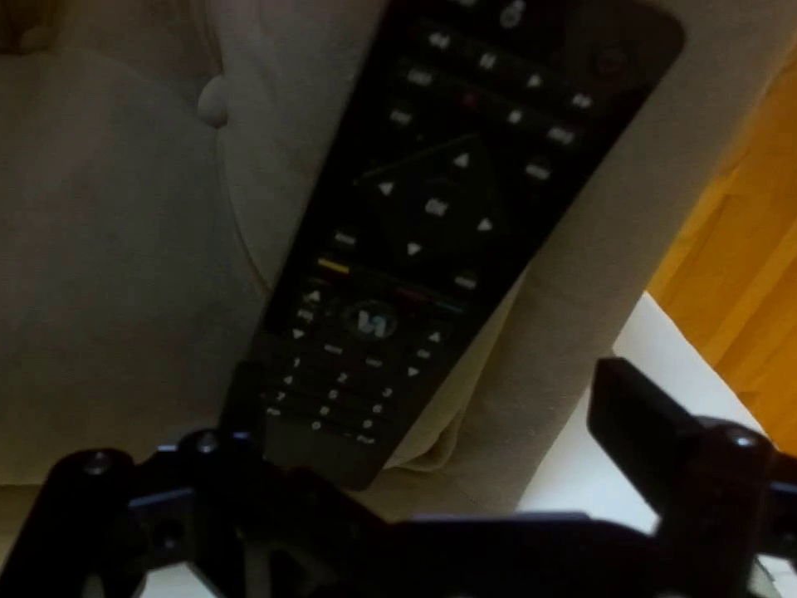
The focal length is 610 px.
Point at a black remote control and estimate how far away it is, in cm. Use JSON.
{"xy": [503, 88], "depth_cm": 12.3}
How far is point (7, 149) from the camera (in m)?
0.237
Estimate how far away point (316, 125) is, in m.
0.169
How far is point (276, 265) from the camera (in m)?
0.201
